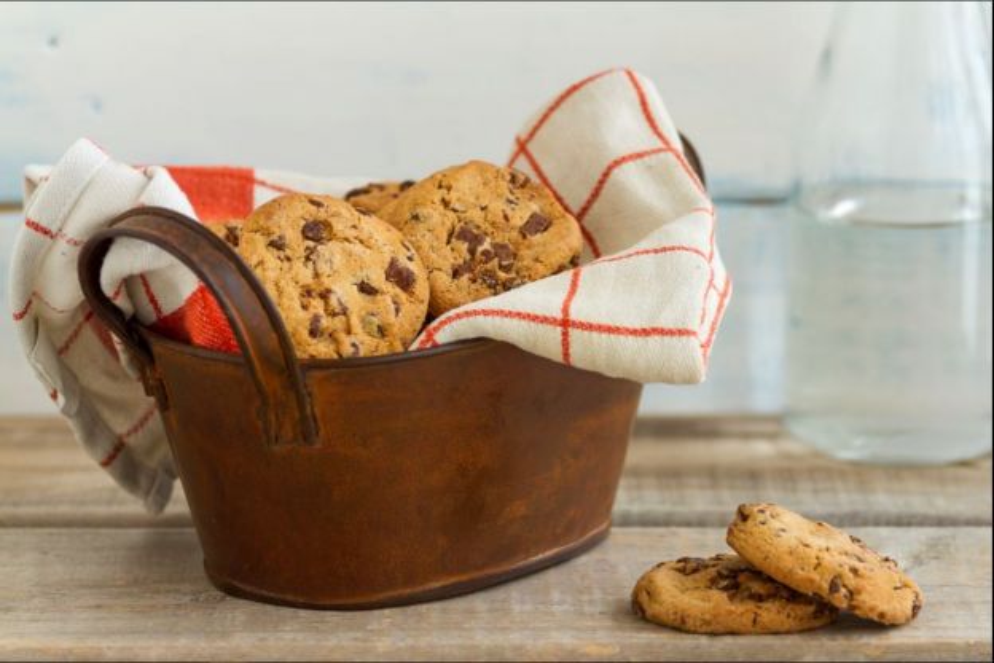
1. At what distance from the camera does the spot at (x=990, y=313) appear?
Approximately 1034 mm
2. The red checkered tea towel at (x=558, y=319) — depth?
Approximately 818 mm
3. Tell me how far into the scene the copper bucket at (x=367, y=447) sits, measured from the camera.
Approximately 813 mm
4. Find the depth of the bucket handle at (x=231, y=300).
Approximately 772 mm
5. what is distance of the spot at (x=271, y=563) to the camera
Approximately 845 mm
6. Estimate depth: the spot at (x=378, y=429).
Approximately 811 mm
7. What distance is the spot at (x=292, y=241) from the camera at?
Approximately 822 mm
